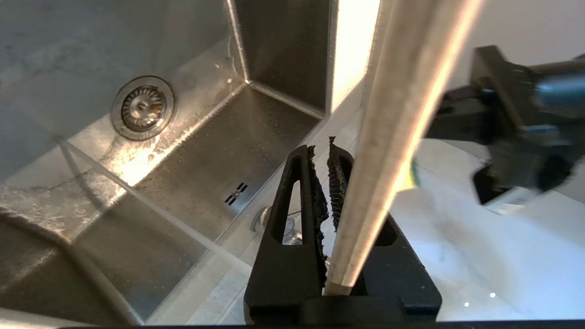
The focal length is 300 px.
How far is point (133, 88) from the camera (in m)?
0.461
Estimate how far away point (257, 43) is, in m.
0.580
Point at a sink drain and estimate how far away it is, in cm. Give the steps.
Pixel: (143, 110)
Edge pixels: (143, 76), (143, 139)
Size in the image = 139 - 76 = 63 px
True size ≈ 11.0 cm
Depth = focal length × true size / size in the image = 300 × 11.0 / 63 = 52.4 cm
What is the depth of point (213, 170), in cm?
55.6
